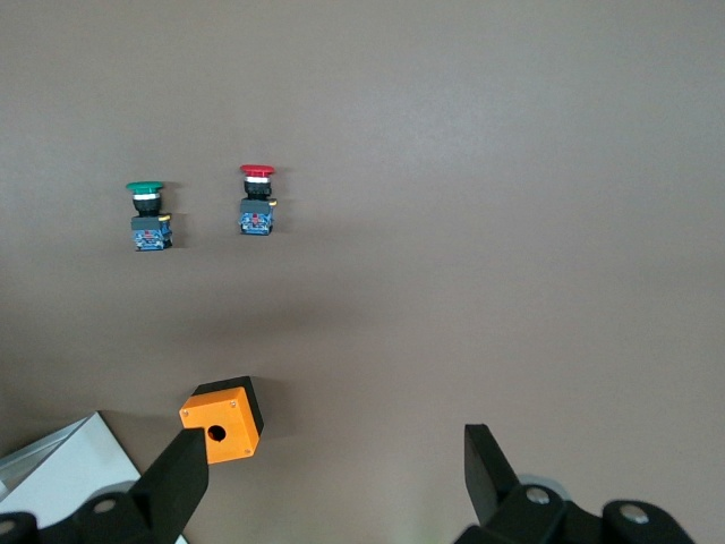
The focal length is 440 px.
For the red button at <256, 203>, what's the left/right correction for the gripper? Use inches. left: 4.3
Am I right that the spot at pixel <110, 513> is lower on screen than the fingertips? yes
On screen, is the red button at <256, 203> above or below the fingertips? above
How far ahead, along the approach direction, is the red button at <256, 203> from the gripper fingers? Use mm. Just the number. 345
